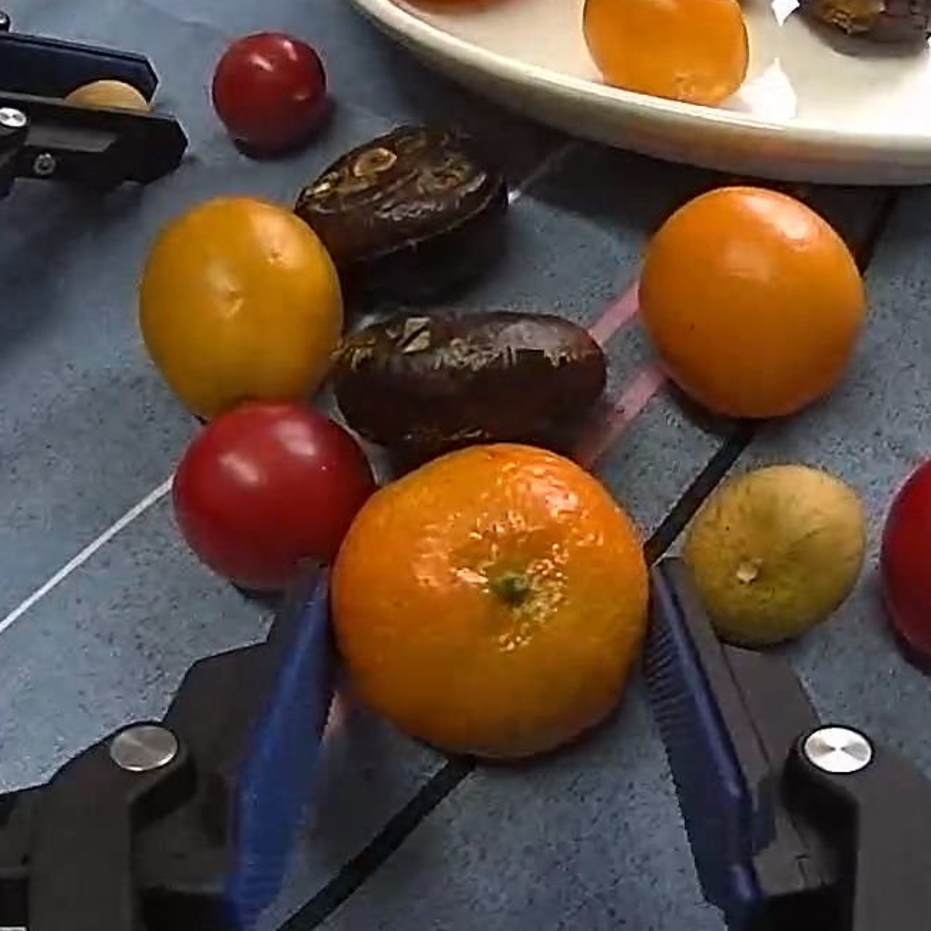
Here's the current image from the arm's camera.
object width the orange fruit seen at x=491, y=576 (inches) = 1.6
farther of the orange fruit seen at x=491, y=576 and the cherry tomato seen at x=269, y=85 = cherry tomato
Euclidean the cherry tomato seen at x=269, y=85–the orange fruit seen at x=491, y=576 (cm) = 13.7
